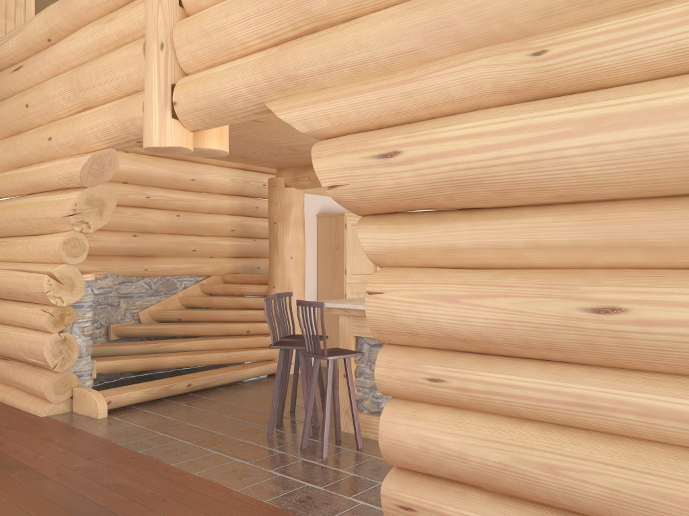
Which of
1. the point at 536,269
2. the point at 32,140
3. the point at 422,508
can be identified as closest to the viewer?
the point at 536,269

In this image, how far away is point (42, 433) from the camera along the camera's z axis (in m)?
5.74

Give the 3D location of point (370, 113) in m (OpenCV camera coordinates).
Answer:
(0.15, -0.86, 3.57)

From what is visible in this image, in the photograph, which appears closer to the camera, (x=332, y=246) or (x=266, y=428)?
(x=266, y=428)

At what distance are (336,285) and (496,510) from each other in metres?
6.36

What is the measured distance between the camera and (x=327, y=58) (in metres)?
3.72

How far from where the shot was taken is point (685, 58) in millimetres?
2491

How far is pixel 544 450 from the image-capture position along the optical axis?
278 centimetres

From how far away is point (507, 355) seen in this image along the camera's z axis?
3.06m

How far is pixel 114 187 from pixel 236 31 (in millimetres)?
4570

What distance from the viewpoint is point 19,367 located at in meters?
6.96

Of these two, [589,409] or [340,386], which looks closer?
[589,409]

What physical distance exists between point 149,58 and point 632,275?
4.03 metres

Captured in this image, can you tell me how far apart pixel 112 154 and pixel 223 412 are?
9.70ft

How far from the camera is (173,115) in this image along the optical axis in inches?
199

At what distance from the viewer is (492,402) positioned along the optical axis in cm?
298

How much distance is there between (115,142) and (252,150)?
2.08 metres

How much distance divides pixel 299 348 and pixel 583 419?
330 cm

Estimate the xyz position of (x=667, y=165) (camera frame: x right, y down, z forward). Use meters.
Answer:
(1.33, -0.38, 2.45)

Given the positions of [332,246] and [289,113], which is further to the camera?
[332,246]

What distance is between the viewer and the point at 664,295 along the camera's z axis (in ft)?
8.09

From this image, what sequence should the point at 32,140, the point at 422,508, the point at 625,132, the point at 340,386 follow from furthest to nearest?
the point at 32,140 → the point at 340,386 → the point at 422,508 → the point at 625,132

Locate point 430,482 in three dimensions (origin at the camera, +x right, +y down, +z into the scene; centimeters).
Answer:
(47, 124, 329)
